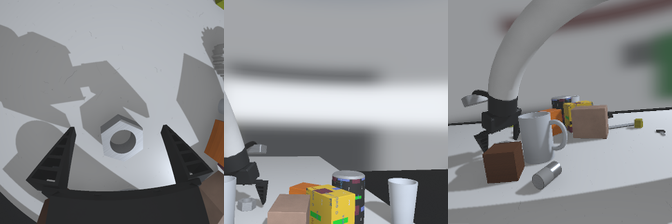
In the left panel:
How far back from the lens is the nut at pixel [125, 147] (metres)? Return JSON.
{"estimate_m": 0.130}
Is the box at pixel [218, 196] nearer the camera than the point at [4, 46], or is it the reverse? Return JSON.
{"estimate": "point at [4, 46]"}
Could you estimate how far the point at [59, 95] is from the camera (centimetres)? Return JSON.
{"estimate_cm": 12.2}
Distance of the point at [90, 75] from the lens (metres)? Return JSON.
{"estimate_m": 0.121}
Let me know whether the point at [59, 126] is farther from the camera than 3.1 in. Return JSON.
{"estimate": true}
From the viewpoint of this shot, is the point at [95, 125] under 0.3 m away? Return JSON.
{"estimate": true}
